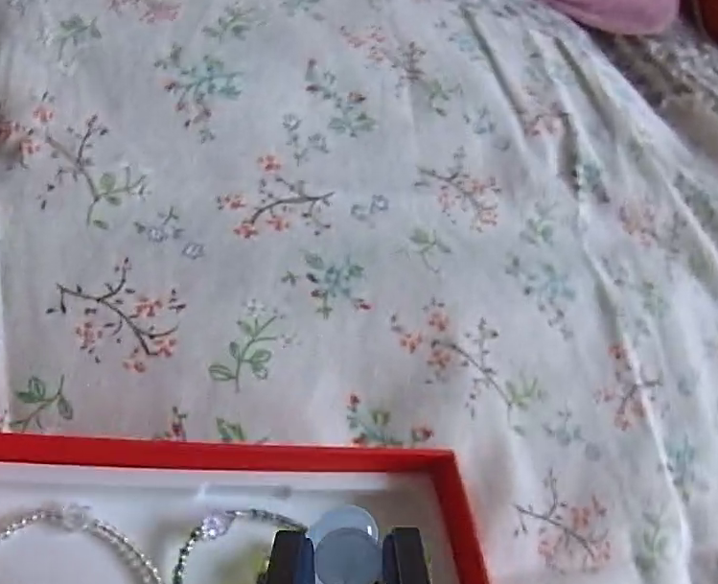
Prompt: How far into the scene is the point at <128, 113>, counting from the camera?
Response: 33 centimeters

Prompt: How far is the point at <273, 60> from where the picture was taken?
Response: 38 centimeters

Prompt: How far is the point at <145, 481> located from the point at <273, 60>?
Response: 26 centimeters

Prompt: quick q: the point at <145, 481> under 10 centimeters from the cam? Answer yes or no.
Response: no

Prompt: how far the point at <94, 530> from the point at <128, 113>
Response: 21 centimeters

